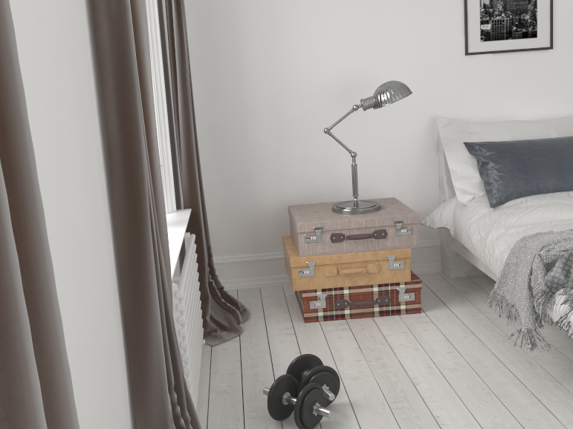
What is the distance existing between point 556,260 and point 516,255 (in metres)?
0.29

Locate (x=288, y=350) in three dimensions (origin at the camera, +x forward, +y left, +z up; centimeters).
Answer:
(324, -1, -66)

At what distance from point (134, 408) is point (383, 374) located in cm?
147

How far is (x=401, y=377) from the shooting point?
290 centimetres

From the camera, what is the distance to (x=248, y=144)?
4.07 m

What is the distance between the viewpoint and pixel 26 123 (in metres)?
0.47

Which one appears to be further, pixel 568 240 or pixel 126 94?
pixel 568 240

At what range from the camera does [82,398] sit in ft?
4.10

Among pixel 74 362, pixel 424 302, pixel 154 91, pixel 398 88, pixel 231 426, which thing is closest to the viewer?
pixel 74 362

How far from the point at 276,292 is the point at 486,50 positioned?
1.97 metres

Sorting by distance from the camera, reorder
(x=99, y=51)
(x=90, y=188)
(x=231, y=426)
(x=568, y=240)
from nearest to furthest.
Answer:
(x=90, y=188), (x=99, y=51), (x=231, y=426), (x=568, y=240)

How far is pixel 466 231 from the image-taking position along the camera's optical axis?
356cm

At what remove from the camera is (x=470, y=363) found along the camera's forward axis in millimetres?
2999

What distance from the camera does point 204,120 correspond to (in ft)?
13.2

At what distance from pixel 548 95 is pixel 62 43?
11.8ft

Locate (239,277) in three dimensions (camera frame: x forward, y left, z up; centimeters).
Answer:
(422, 30, -40)

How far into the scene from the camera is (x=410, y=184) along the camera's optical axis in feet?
13.8

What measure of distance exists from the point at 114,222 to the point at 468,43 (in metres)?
3.02

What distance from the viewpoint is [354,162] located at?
3.66 m

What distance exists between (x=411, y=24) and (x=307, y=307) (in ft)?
6.02

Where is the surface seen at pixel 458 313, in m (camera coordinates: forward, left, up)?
(3.60, -0.92, -0.53)

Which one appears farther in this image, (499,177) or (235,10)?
(235,10)
